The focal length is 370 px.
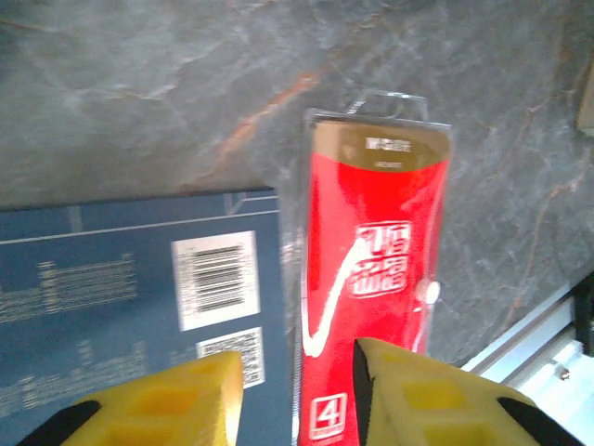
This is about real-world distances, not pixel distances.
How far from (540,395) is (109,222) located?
1.119 feet

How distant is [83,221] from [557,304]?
325mm

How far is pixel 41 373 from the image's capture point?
0.11m

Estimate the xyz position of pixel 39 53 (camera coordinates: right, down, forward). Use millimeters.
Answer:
(-75, -50, 107)

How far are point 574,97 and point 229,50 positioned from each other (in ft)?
0.79

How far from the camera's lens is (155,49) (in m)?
0.12

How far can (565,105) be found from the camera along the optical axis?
0.783 feet

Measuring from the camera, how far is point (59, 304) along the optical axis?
0.11 meters

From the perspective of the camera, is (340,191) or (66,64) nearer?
(66,64)

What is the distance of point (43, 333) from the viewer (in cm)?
11.1

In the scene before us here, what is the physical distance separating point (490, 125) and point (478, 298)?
106mm

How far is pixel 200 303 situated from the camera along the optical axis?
0.13m

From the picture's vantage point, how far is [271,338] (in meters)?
0.15

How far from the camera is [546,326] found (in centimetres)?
27.9

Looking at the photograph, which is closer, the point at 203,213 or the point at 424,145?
the point at 203,213

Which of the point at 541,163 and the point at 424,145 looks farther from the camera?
the point at 541,163

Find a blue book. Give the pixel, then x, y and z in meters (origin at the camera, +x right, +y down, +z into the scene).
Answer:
(122,307), at (-0.056, 0.028, 0.120)

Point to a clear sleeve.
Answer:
(375, 251)

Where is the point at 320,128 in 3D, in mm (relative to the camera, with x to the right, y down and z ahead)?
(12, -40, 152)
